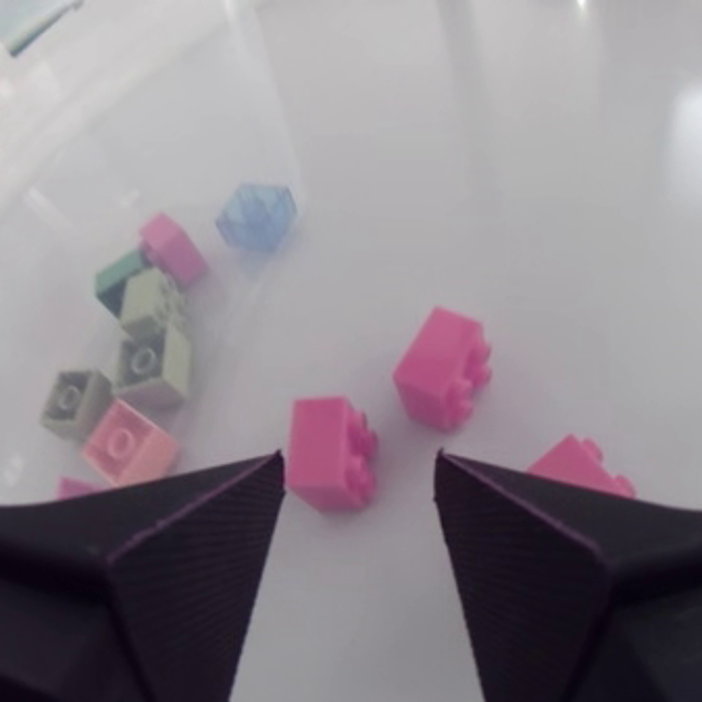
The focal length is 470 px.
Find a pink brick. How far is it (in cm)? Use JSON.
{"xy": [332, 440], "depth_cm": 15.2}
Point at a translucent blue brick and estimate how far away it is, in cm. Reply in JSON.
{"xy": [259, 215], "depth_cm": 24.1}
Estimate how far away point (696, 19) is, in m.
0.332
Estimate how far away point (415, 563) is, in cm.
14.8
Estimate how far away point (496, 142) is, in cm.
26.0
